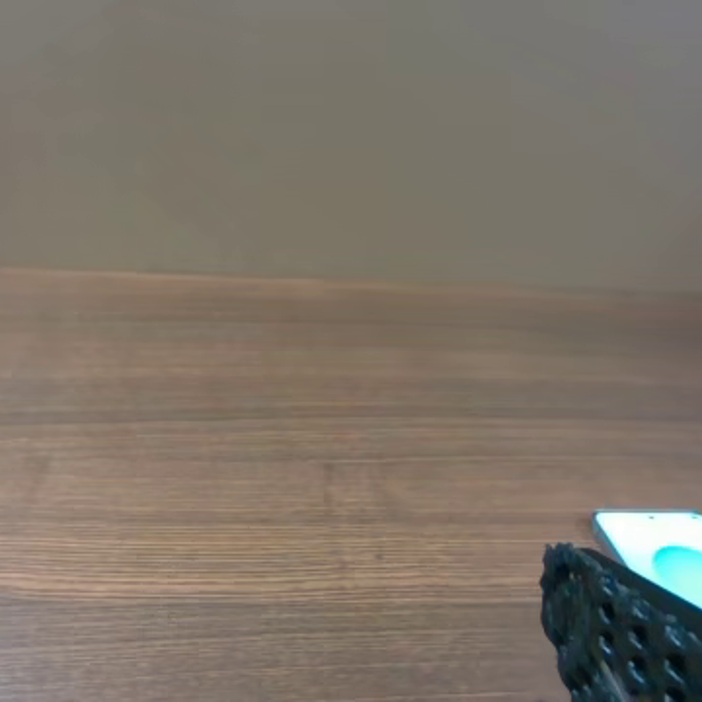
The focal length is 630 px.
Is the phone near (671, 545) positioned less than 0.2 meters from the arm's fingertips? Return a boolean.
False
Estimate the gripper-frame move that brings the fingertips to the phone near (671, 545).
0.222 meters to the right, 0.170 meters down and 0.189 meters forward
